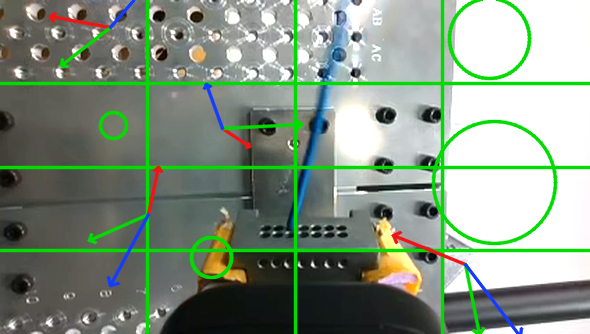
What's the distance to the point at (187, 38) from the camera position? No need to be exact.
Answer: Approximately 23 cm.
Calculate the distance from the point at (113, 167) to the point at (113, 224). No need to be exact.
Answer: Approximately 3 cm.
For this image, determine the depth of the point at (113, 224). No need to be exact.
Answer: Approximately 24 cm.
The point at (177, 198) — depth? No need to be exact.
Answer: Approximately 24 cm.
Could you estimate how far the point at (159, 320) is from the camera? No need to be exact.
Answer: Approximately 25 cm.
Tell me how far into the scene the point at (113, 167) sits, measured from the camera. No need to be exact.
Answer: Approximately 23 cm.
